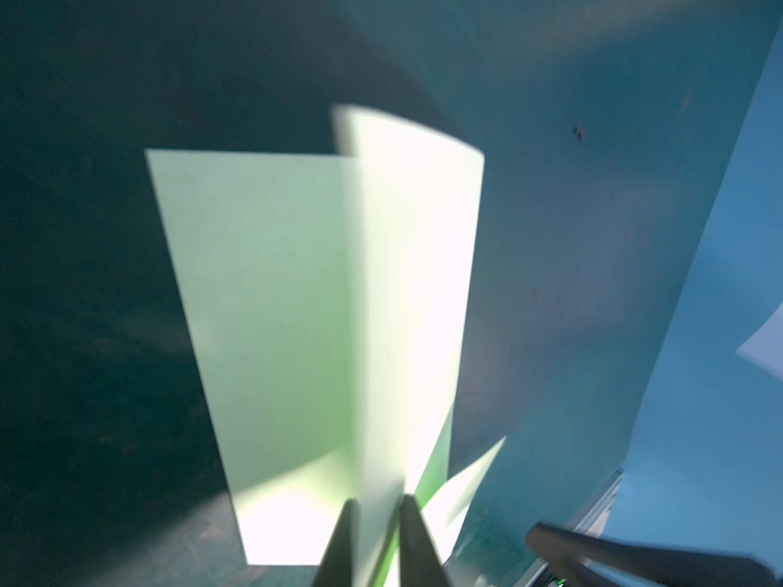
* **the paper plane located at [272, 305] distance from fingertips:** 2 in.
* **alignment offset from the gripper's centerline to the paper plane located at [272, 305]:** Left 1 in, then up 2 in.
